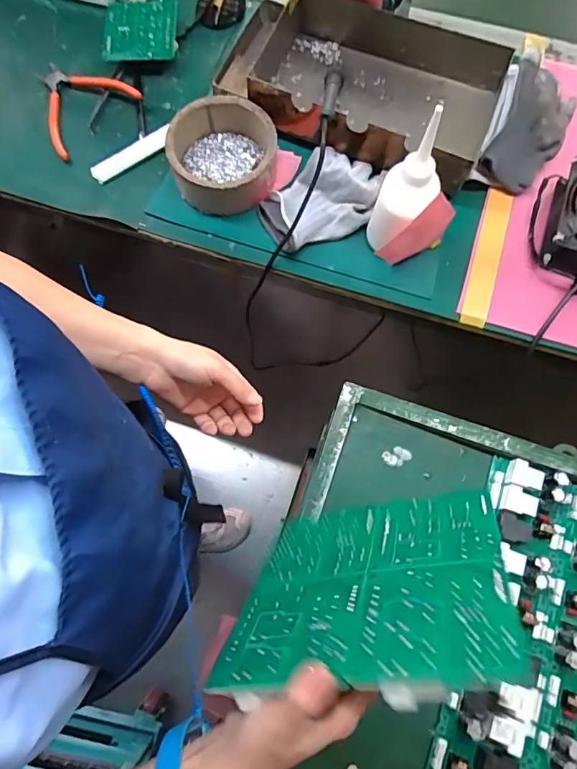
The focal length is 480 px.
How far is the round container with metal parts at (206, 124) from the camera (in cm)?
56.4
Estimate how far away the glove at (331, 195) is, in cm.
55.5
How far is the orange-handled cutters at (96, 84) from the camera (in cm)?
61.0
